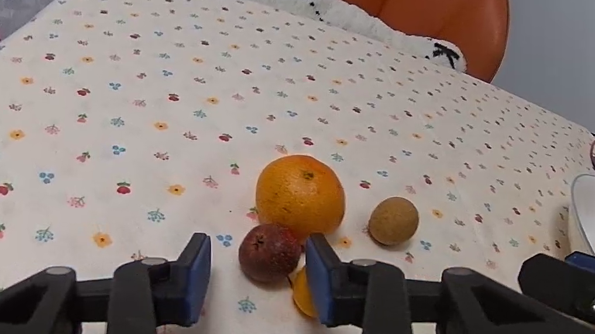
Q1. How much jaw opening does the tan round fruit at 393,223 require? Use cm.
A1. 2.7 centimetres.

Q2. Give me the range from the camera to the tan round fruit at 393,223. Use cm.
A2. 21.4 centimetres.

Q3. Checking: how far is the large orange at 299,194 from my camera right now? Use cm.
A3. 18.9 centimetres.

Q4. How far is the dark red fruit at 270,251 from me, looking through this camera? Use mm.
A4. 173 millimetres.

